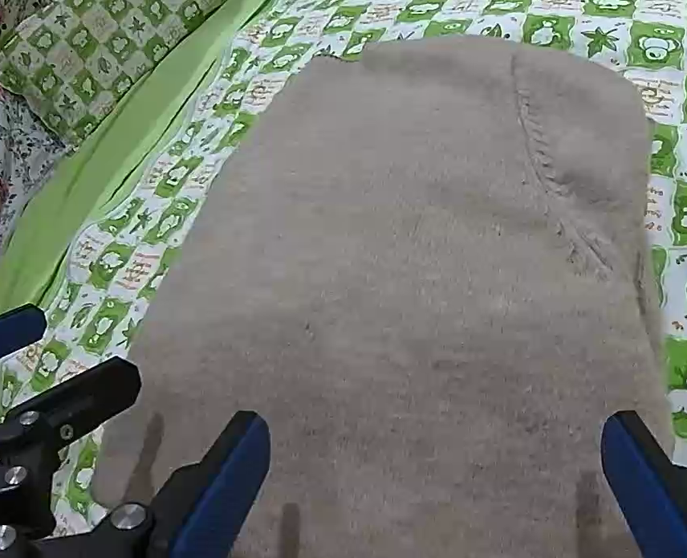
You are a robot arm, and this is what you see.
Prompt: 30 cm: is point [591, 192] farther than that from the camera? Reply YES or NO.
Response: NO

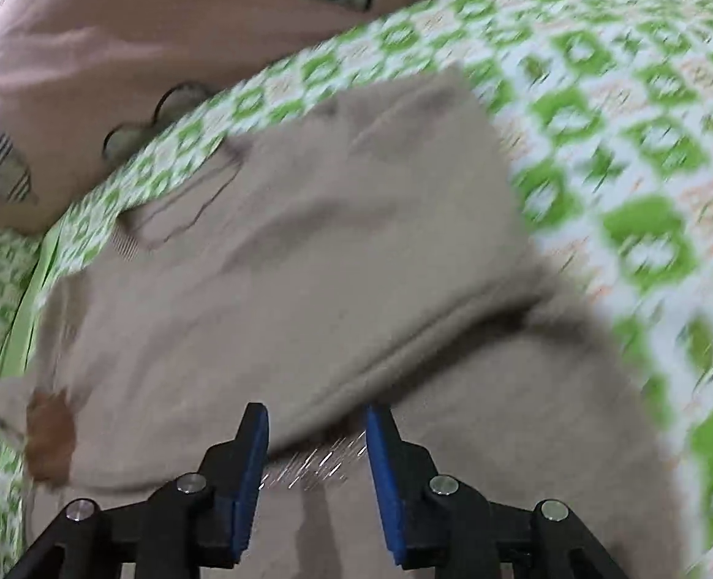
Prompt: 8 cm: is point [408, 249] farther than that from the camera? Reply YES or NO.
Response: YES

